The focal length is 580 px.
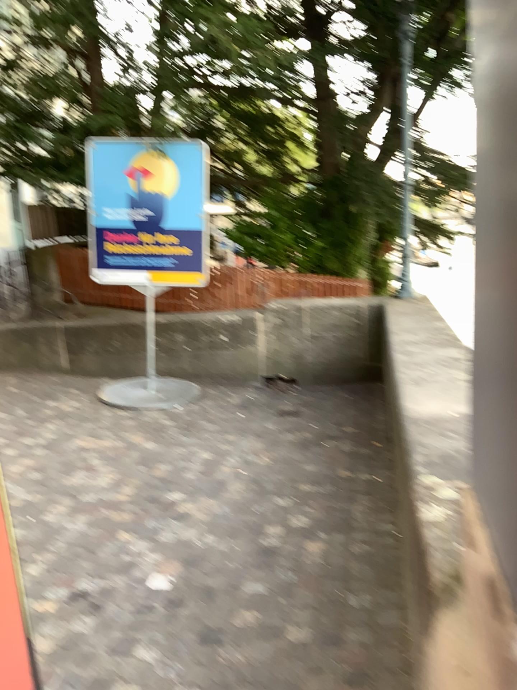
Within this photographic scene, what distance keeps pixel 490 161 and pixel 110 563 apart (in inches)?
94.6

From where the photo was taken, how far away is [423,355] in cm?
320

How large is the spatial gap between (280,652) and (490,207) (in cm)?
175

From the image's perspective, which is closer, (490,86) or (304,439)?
(490,86)

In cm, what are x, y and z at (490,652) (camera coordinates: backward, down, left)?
(-91, 49, -36)

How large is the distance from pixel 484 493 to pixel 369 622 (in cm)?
141

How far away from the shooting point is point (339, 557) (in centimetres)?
255

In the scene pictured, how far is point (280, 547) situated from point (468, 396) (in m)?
1.10

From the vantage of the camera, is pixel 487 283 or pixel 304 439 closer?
pixel 487 283

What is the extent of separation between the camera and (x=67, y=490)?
3.40 m

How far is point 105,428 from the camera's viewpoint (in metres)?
4.57

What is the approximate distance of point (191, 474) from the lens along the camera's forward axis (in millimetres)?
3598

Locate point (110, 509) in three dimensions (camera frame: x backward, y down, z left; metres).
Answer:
(-3.14, 0.91, 0.81)

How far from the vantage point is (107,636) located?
2127mm

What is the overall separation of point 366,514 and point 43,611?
1.55 meters

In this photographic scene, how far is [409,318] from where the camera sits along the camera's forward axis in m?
4.39

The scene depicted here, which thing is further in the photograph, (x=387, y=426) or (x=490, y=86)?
(x=387, y=426)

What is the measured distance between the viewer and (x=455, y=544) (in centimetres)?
123

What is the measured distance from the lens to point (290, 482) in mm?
3404

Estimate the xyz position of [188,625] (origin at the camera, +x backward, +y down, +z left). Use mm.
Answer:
(-2166, 1058, 266)

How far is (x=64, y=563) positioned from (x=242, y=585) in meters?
0.84
